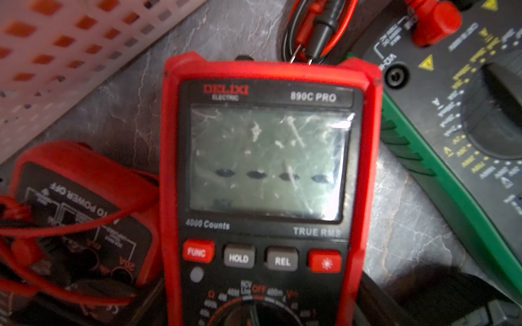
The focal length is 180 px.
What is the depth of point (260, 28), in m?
0.107
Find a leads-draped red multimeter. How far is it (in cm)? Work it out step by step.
Pixel: (270, 130)
Edge pixels: (160, 188), (372, 196)
Apparent size = √((372 - 160)² + (196 - 188)²) = 212 px
Real size ≈ 7.4 cm
Depth = focal length · real size / apparent size = 180 · 7.4 / 212 = 6.3 cm
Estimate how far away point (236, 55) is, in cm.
10.9
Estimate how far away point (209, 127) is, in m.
0.064
